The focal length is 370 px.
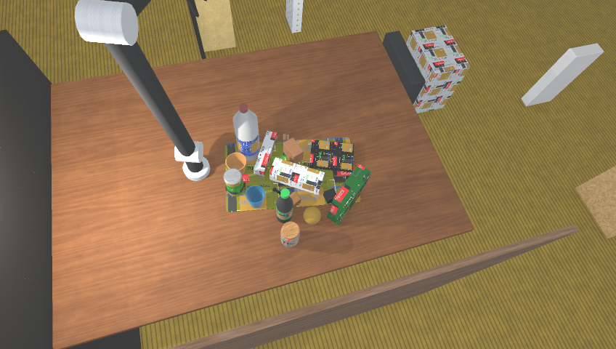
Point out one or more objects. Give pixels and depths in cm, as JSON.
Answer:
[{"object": "box", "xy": [265, 153], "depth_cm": 148.5}, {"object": "bottle", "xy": [284, 206], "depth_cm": 127.2}]

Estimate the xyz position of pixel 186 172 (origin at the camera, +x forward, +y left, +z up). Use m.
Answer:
(1.434, 0.473, 0.007)

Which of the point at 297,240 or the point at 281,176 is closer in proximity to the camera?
the point at 297,240

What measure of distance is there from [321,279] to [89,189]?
1.31m

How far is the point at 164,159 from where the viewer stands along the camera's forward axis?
148.9 centimetres

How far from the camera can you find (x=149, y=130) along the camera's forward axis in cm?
154.2

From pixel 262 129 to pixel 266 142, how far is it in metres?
0.10

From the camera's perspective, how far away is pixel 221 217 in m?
1.40

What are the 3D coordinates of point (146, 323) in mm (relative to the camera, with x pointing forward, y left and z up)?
(1227, 538, -494)

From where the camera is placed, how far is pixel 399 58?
8.264 feet

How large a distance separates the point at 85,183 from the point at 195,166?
440 mm

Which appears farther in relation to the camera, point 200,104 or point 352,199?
point 200,104

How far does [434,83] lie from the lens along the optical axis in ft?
7.97

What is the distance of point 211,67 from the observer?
67.31 inches

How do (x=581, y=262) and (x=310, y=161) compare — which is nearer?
(x=310, y=161)

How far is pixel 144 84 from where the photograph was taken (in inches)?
34.40

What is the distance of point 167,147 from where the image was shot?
1.51 m

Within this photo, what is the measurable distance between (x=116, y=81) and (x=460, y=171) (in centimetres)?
214.6
